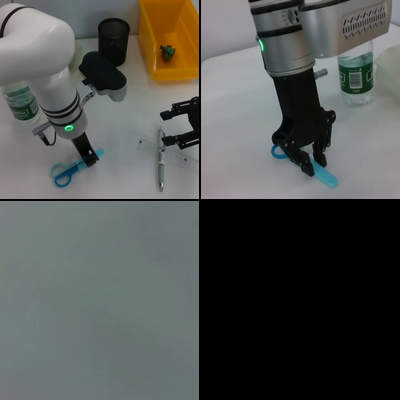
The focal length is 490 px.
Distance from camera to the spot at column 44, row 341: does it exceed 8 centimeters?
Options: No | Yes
Yes
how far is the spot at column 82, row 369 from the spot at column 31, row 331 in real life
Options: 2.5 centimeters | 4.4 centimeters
2.5 centimeters
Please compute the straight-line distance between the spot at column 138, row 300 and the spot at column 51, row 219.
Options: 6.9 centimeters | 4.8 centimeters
4.8 centimeters
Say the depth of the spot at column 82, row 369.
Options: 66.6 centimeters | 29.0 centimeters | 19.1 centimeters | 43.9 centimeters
19.1 centimeters
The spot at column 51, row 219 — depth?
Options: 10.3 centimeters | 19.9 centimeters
19.9 centimeters
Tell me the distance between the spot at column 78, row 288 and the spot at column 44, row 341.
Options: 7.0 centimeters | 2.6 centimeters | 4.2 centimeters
2.6 centimeters
